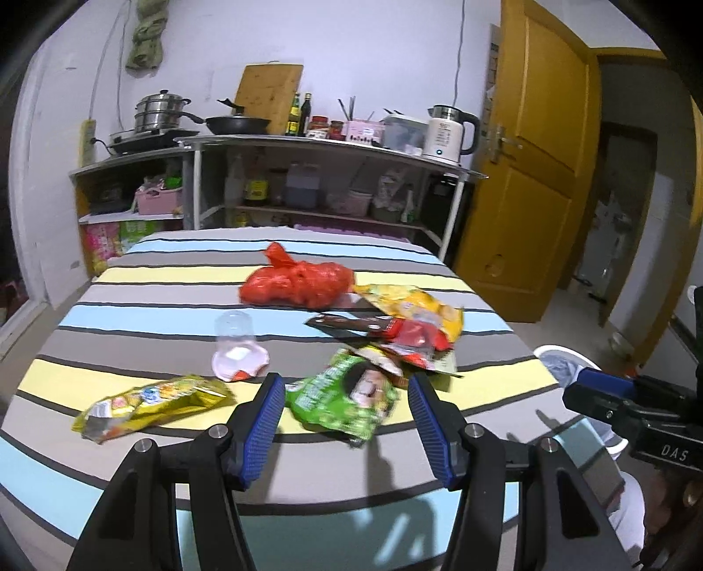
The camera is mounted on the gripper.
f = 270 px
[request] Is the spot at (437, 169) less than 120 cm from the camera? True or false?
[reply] true
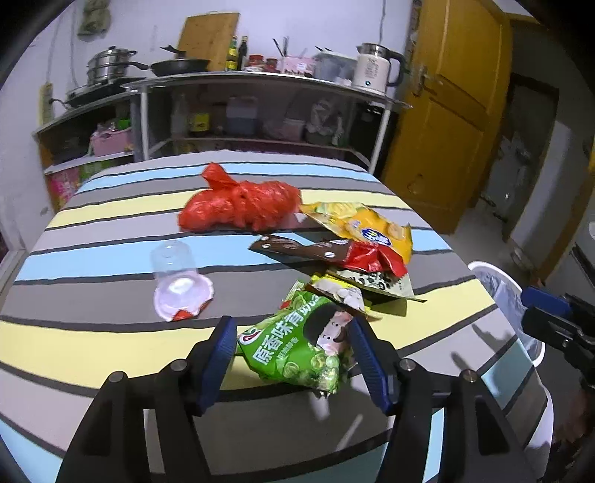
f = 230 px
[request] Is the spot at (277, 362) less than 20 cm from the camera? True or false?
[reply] true
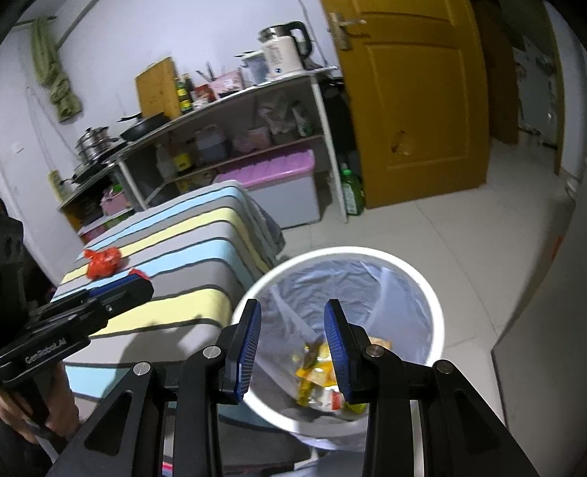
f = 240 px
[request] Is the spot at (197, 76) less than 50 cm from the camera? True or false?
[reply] false
